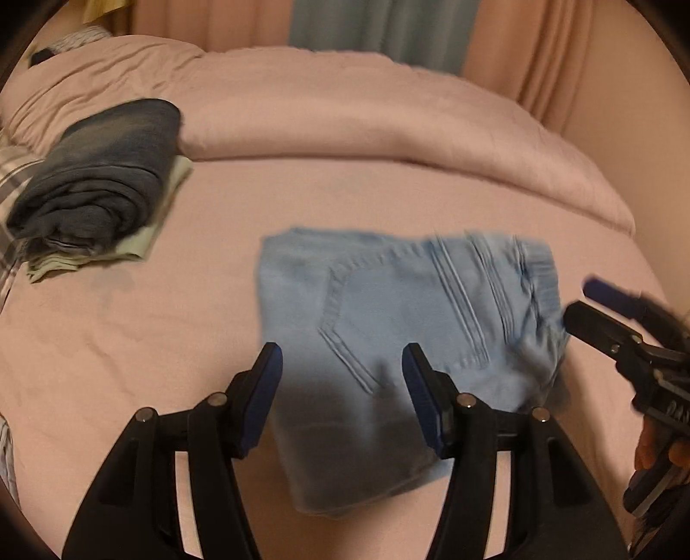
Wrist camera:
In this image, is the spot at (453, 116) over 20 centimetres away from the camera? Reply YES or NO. YES
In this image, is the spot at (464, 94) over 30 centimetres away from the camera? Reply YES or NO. YES
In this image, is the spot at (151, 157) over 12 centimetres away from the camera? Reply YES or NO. YES
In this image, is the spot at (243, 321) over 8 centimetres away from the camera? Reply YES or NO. YES
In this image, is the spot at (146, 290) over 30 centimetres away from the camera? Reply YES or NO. NO
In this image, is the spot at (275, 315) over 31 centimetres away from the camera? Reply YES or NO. NO
